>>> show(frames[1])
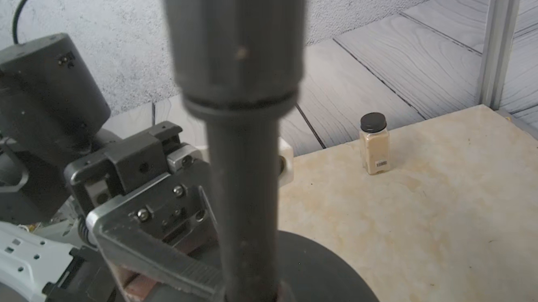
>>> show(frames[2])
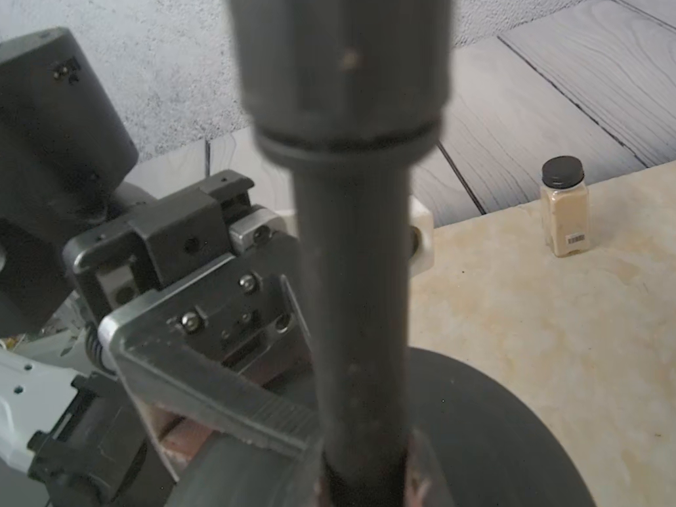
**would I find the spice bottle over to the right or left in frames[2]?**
Right.

